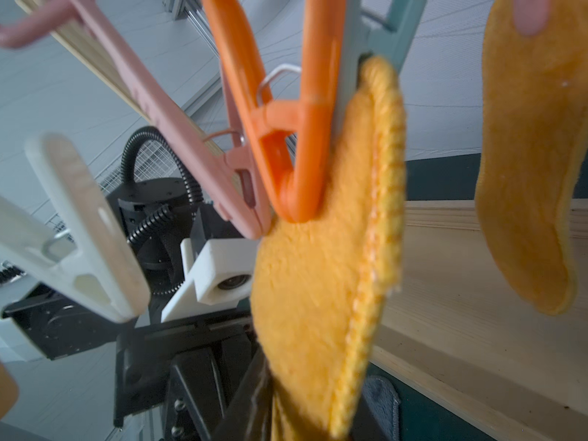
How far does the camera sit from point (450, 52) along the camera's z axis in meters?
0.381

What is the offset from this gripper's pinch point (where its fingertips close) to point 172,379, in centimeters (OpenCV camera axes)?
(-7.6, 4.4, 6.0)

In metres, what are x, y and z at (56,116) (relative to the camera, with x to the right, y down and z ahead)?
(-0.518, -0.213, 0.535)

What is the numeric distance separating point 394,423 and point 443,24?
0.503 m

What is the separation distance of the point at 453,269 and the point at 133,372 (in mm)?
387

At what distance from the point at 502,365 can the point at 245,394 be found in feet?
1.038

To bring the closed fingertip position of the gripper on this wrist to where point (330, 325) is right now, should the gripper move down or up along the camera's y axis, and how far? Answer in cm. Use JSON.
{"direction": "up", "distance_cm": 2.5}

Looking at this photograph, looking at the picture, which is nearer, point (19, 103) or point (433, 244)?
point (433, 244)

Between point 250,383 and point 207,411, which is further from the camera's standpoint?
point 207,411

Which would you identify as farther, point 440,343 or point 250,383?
point 440,343

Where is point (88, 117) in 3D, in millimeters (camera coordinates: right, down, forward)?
(-474, -221, 564)

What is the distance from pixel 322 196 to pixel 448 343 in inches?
13.17

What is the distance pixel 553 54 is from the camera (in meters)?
0.108

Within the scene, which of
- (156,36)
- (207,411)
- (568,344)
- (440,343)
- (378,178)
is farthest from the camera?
(156,36)

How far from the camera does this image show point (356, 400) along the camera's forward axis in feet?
0.193

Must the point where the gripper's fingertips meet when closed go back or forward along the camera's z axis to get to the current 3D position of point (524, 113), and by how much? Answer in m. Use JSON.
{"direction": "forward", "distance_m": 0.028}

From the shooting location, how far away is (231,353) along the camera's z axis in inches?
6.43

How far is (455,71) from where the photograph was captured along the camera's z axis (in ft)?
1.301

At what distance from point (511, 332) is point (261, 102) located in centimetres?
35.7

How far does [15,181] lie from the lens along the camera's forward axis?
1.676 ft

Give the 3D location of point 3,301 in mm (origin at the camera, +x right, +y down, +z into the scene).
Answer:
(-198, 51, 170)

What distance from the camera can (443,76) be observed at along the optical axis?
0.413 metres

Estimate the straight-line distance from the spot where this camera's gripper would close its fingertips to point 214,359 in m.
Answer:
0.087

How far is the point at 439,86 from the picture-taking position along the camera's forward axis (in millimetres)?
429

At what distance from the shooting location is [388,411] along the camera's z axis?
0.974 ft

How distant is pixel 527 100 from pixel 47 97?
0.784 metres

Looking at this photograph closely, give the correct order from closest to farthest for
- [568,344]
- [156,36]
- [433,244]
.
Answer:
[568,344], [433,244], [156,36]
